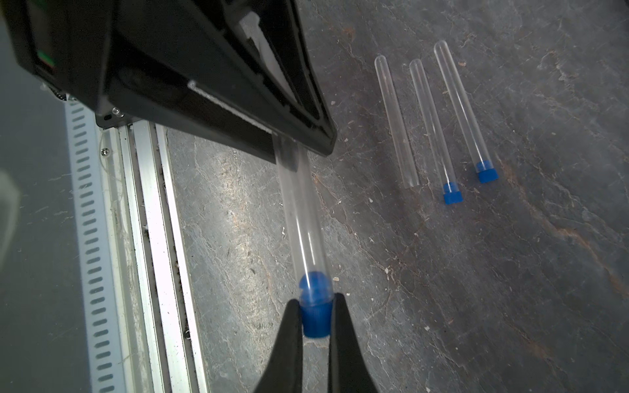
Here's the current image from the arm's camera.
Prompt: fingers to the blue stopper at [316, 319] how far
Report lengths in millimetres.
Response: It's 14 millimetres.

